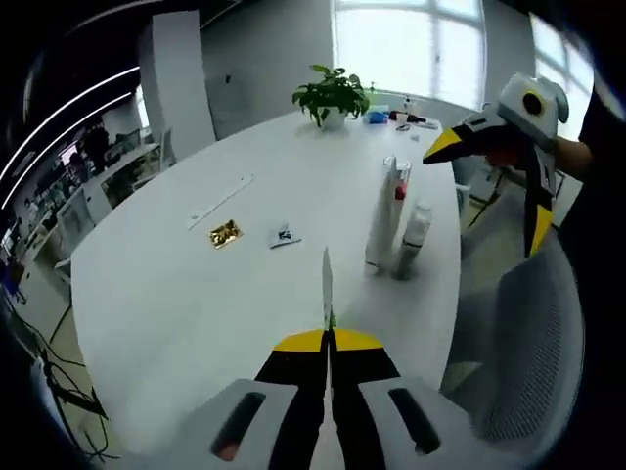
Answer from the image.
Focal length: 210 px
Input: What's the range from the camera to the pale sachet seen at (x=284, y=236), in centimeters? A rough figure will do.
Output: 40 cm.
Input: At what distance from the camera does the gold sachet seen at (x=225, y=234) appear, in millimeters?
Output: 412 mm.
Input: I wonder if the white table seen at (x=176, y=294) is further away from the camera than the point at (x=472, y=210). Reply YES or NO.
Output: NO.
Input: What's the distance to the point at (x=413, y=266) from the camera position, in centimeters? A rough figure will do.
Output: 33 cm.
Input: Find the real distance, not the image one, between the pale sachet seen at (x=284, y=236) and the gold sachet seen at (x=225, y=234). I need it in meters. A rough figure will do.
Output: 0.13 m.
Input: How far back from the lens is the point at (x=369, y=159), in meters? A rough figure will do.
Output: 0.67 m.
